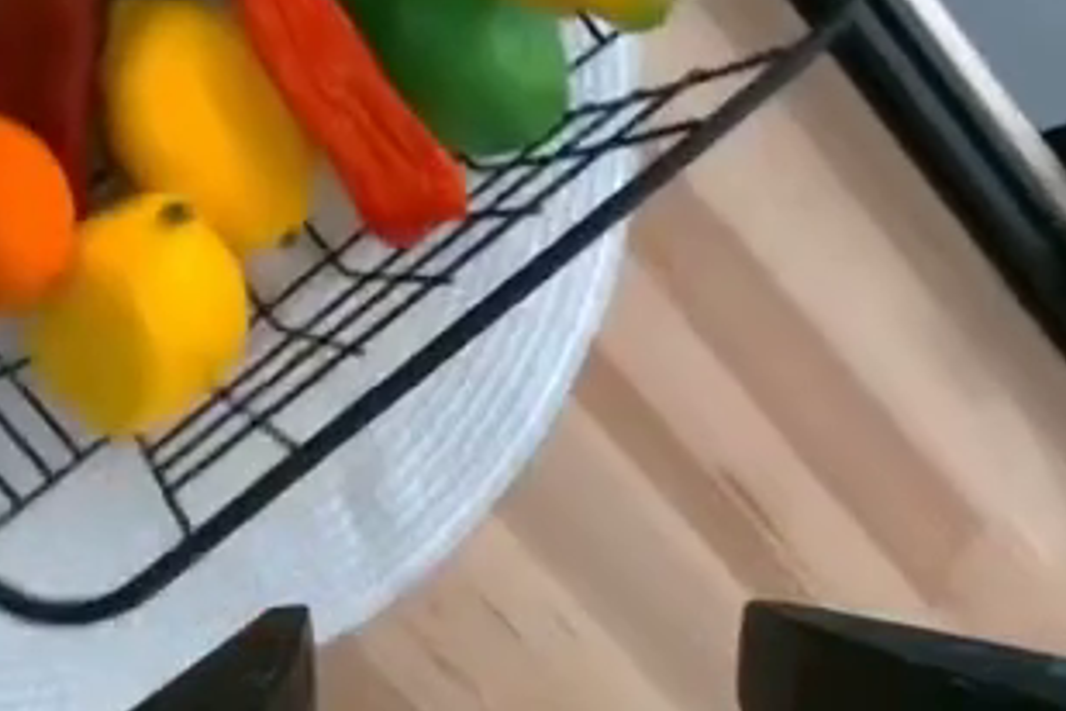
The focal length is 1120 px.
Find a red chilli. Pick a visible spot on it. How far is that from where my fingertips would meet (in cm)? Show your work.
Where the fingertips would meet: at (541, 652), depth ~ 10.9 cm
Red chilli: at (291, 22), depth ~ 27.3 cm
Forward = object depth - fingertip depth = 27.3 - 10.9 = 16.4 cm
Right of the fingertips ~ -4.5 cm
Down from the fingertips ~ -12.6 cm
Total distance = sqrt(forward**2 + right**2 + down**2) = sqrt(16.4**2 + (-4.5)**2 + (-12.6)**2) = 21.2 cm
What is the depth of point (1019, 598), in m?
0.40
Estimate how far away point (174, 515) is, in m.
0.33
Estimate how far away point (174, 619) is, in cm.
32.8
